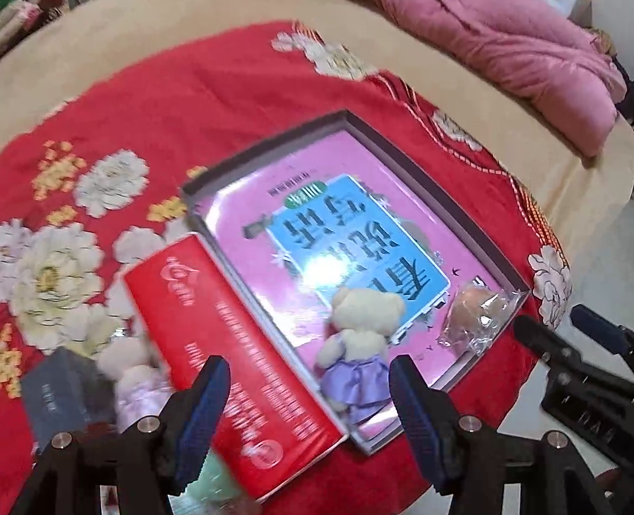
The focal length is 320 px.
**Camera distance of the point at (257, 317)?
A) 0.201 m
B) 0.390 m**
A

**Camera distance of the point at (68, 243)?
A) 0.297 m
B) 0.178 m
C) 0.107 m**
A

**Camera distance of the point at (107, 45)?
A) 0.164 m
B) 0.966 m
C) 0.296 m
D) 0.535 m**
D

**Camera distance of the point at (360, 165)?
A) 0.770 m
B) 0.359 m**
B

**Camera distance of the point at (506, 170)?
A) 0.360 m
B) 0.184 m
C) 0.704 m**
A

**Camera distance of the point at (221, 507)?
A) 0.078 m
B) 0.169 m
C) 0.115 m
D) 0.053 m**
B

